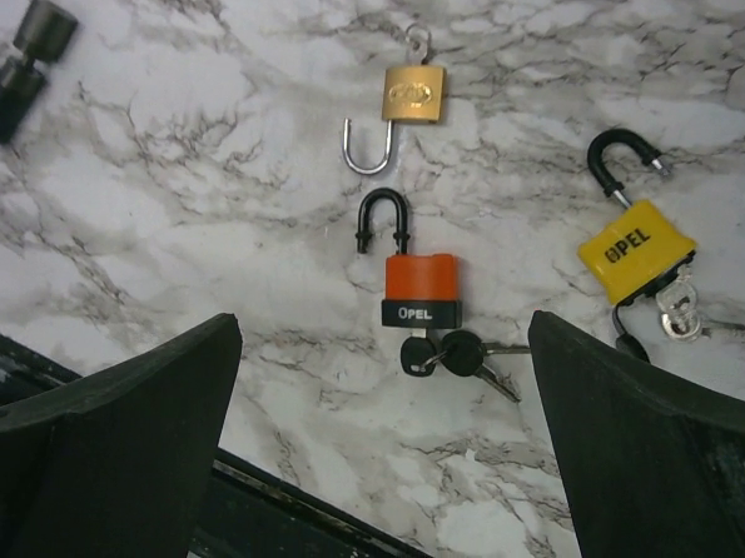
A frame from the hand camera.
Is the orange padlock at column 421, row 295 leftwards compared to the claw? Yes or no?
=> no
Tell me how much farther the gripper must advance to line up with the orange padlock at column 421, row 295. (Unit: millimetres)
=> 83 millimeters
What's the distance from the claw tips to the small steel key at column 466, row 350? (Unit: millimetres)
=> 144 millimeters
